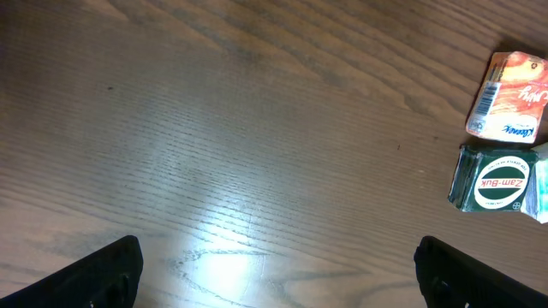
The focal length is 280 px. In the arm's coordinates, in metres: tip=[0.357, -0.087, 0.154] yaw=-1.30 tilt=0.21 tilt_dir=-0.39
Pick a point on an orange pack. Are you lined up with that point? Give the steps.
Orange pack: pixel (512, 95)
Going straight down, the gripper lands at: (251, 139)
Error right in the image ≈ 0.220 m
Error up in the image ≈ 0.042 m
Image right, in the arm's axes = (cos(yaw), sin(yaw)) = (cos(-1.30), sin(-1.30)) = (0.267, -0.964)
Image up, in the arm's axes = (-sin(yaw), cos(yaw)) = (0.964, 0.267)
Move = error right · image right + error up · image up = 0.220 · (0.267, -0.964) + 0.042 · (0.964, 0.267) = (0.099, -0.201) m
New position = tip + move = (0.357, -0.087) + (0.099, -0.201) = (0.456, -0.288) m
Length of the move = √(0.099² + (-0.201)²) = 0.224 m
Lined up (within 0.02 m)? 0.224 ≥ 0.02, so no
